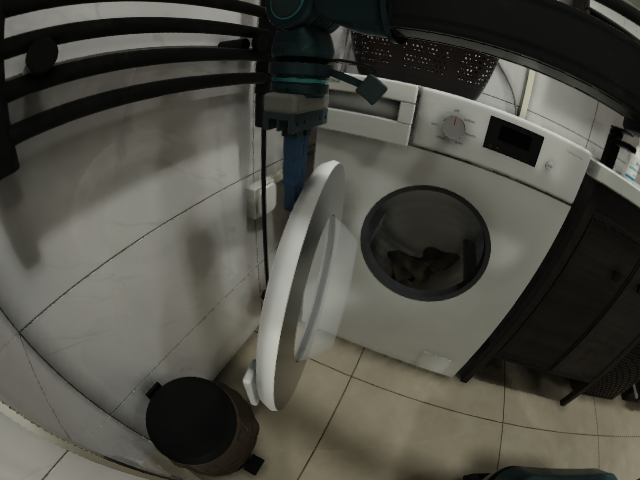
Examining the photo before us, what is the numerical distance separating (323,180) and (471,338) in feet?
2.194

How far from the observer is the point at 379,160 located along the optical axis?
0.548m

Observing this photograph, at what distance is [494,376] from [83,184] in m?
1.284

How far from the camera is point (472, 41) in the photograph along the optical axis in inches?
5.43

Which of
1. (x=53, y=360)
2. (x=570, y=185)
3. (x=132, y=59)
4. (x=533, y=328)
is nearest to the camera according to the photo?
(x=132, y=59)

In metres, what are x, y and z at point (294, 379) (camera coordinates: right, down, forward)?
(-0.047, 0.258, 0.448)

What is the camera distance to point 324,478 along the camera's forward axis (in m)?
0.523

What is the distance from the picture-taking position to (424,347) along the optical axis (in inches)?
30.16

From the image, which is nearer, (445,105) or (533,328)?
(445,105)

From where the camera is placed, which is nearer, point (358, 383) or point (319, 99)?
point (319, 99)

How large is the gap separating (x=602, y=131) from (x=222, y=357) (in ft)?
5.110

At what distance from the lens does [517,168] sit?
415 millimetres

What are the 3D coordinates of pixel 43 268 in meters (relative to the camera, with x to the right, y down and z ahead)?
(-0.373, 0.038, 0.221)

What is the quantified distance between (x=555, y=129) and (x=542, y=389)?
1.013 metres

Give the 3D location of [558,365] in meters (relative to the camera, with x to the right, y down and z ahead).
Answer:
(0.793, 0.417, 0.566)

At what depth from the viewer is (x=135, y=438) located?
365 millimetres

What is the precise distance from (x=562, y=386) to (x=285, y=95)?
4.663ft

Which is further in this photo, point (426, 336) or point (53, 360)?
point (426, 336)

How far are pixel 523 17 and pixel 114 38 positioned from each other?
44.0cm

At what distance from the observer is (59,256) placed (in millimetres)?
244

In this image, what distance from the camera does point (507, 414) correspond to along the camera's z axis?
2.137ft

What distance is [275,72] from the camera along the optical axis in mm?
228

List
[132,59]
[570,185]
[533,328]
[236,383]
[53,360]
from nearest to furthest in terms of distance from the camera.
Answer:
1. [132,59]
2. [53,360]
3. [570,185]
4. [533,328]
5. [236,383]
